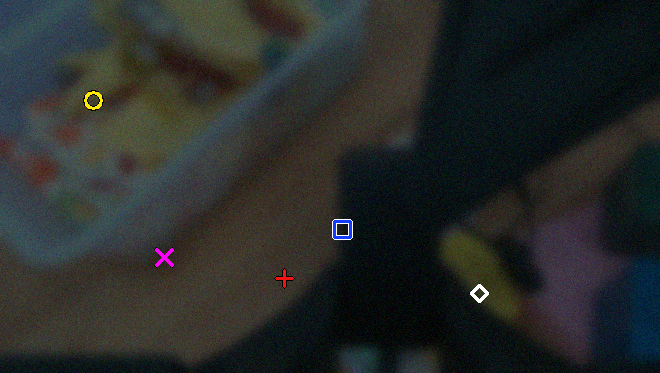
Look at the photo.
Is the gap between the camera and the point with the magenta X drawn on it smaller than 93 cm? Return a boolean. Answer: True
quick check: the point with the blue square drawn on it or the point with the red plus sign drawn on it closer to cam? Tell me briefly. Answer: the point with the blue square drawn on it
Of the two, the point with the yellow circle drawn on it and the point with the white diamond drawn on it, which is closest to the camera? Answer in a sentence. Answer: The point with the white diamond drawn on it sits closer.
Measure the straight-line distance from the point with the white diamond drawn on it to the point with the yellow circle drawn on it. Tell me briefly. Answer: I get 41.5 cm.
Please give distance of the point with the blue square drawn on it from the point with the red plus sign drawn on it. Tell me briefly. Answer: That's roughly 30.0 cm.
